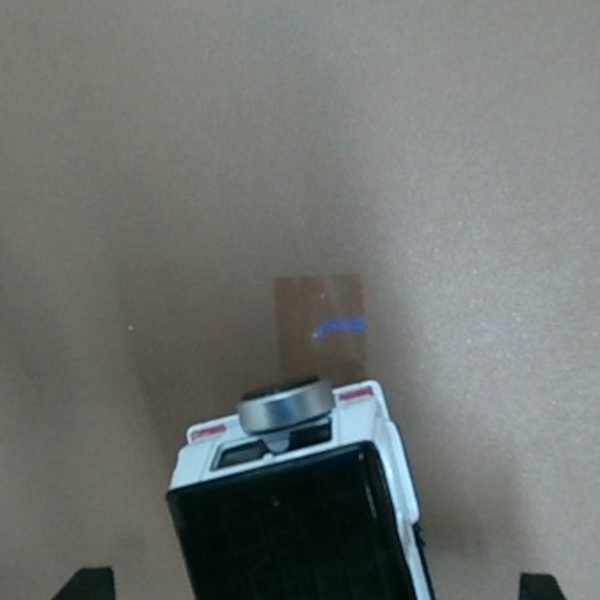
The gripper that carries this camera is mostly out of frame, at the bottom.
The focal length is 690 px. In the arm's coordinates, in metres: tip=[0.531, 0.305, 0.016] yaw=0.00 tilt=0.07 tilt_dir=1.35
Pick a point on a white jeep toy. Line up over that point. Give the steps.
White jeep toy: at (320, 595)
Going straight down, the gripper lands at: (323, 590)
Error right in the picture ≈ 0.000 m
Error up in the picture ≈ 0.012 m
Picture right, in the arm's axes = (cos(yaw), sin(yaw)) = (cos(0.00), sin(0.00)) = (1.000, 0.000)
Picture up, in the arm's axes = (-sin(yaw), cos(yaw)) = (0.000, 1.000)
Move = error right × picture right + error up × picture up = 0.000 × (1.000, 0.000) + 0.012 × (0.000, 1.000) = (0.000, 0.012) m
Target = tip + move = (0.531, 0.305) + (0.000, 0.012) = (0.531, 0.317) m
Distance to move = √(0.000² + 0.012²) = 0.012 m
Lined up to begin with (within 0.02 m)? 0.012 < 0.02, so yes
